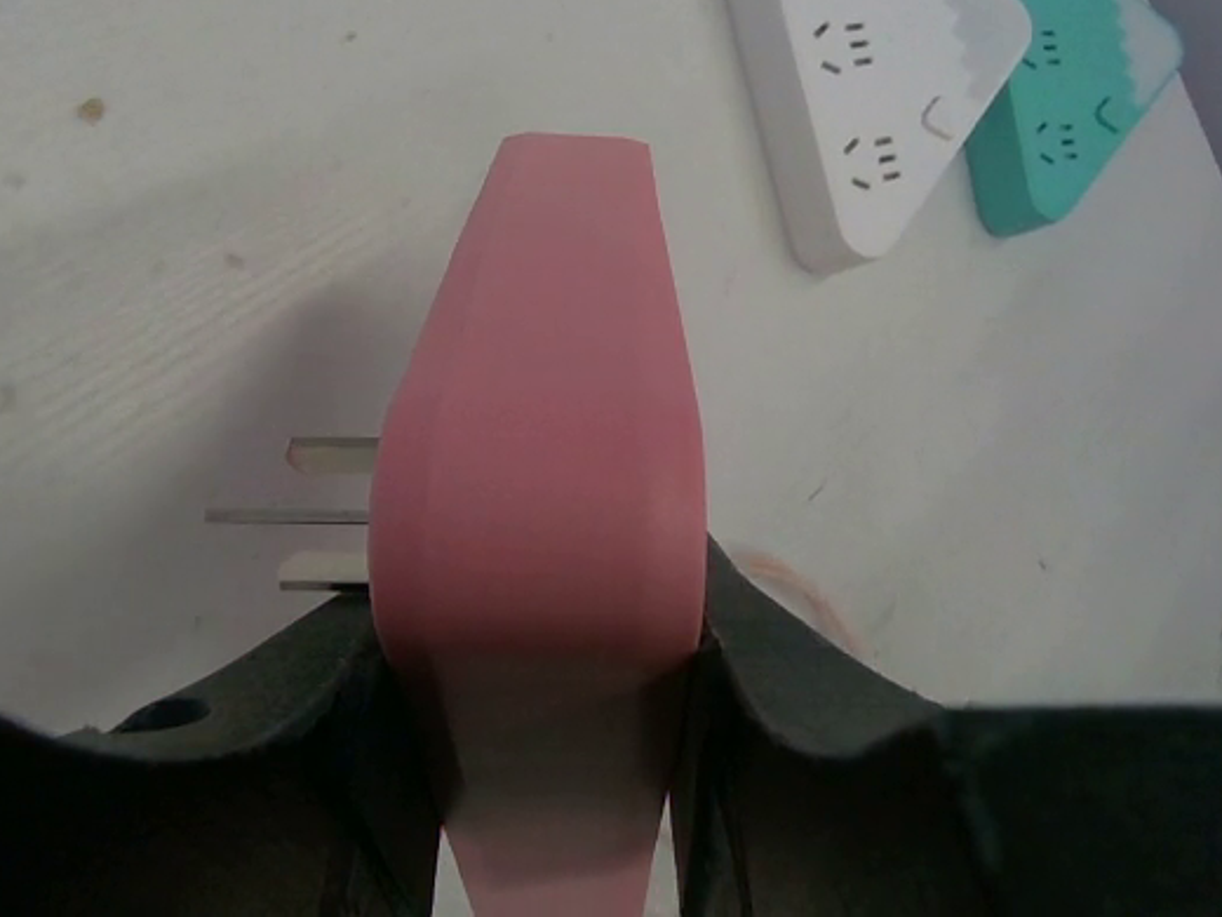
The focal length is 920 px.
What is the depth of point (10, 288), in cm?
20.3
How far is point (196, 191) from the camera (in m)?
0.228
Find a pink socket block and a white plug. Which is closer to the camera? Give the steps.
Pink socket block: at (539, 469), depth ≈ 8.5 cm
White plug: at (877, 45), depth ≈ 32.6 cm
Compare the depths: 8.5 < 32.6
Answer: pink socket block
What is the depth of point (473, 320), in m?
0.103
